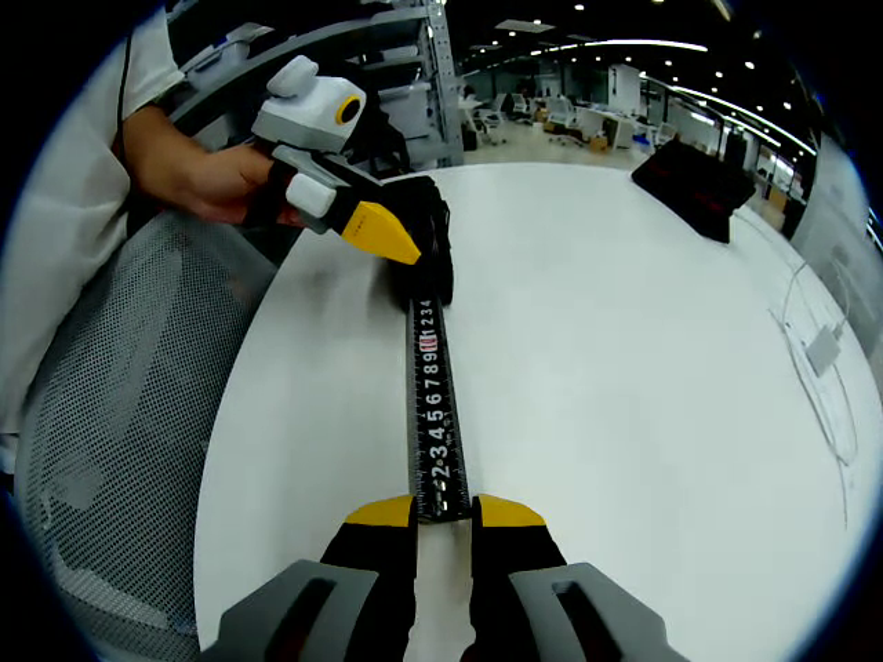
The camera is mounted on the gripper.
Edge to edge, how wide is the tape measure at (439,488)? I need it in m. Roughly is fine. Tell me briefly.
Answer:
In reality, the tape measure at (439,488) is 0.02 metres wide.
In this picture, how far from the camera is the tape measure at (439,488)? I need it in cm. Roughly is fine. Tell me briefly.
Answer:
Relative to the camera, the tape measure at (439,488) sits at a depth of 12 centimetres.
